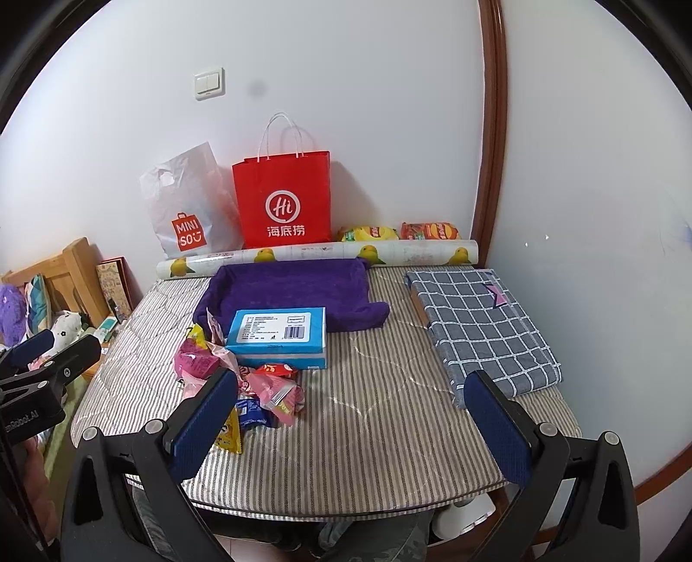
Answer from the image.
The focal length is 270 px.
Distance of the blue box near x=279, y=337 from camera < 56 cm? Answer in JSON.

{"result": true}

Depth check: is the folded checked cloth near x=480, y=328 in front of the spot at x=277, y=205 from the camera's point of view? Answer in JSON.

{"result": true}

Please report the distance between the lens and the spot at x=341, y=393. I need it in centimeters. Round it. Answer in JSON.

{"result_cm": 37}

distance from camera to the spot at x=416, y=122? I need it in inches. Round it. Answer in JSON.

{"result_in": 24}

